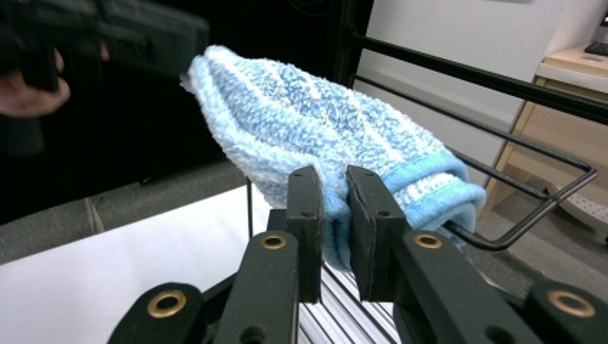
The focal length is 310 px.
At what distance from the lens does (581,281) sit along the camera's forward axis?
1181 mm

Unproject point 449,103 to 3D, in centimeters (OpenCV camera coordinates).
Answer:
(63.8, -29.6, 135.6)

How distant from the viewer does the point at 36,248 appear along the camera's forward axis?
3.787ft

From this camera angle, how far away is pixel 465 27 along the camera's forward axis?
1.202m

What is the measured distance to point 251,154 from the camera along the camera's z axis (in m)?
0.126

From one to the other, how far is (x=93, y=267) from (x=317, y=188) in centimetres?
43.4

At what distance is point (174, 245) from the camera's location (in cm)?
44.2

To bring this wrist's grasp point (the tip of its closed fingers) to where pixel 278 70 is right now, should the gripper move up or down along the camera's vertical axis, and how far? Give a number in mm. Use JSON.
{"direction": "up", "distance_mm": 57}

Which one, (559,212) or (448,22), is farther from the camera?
(559,212)

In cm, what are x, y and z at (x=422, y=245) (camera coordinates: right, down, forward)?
(2.5, 1.6, 6.6)

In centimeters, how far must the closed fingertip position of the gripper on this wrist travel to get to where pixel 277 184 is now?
2.1

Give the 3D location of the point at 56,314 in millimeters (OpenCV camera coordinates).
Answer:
(-278, 161, 349)

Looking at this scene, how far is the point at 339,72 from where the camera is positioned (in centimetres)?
140.2

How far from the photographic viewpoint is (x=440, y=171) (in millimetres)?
99

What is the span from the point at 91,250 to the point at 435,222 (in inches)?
18.80

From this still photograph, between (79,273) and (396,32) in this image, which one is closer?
(79,273)

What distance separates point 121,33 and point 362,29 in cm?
137.8

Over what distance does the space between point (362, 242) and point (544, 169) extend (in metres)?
1.413

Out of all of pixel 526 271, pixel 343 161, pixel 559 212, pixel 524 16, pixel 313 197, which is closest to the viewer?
pixel 313 197

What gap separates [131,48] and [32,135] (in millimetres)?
110

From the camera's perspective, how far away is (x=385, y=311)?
1.230 ft

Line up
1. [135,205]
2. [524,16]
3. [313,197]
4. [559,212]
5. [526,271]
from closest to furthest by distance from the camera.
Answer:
[313,197], [524,16], [526,271], [135,205], [559,212]

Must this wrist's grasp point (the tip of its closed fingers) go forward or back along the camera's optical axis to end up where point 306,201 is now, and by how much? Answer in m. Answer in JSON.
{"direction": "back", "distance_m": 0.031}

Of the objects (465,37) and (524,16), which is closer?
(524,16)

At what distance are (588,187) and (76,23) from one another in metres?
1.453

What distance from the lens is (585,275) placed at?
1.202 m

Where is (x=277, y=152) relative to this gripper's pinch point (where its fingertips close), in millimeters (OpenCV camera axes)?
(-19, -14, 10)
